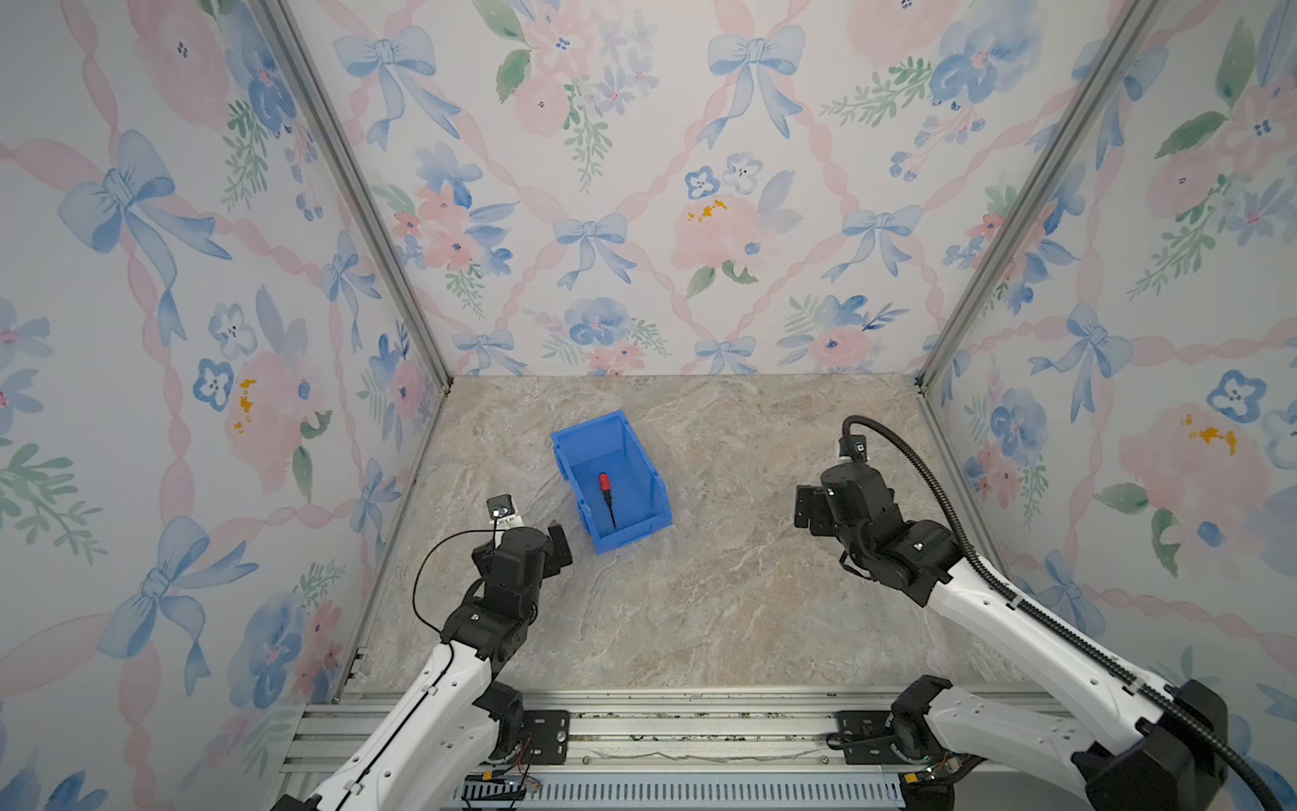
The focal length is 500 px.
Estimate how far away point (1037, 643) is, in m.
0.456
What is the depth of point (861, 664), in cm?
82.4
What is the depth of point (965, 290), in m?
1.058
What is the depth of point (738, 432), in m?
1.128
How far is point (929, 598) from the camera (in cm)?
53.3
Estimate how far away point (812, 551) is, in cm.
95.0
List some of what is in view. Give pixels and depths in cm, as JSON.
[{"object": "red black screwdriver", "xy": [605, 482], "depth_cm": 102.3}, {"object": "blue plastic storage bin", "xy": [608, 443], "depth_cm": 105.1}]
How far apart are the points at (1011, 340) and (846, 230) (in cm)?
38.6
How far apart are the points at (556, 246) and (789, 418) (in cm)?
62.1
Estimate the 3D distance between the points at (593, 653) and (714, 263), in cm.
76.8
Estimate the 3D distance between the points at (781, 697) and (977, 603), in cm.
43.6
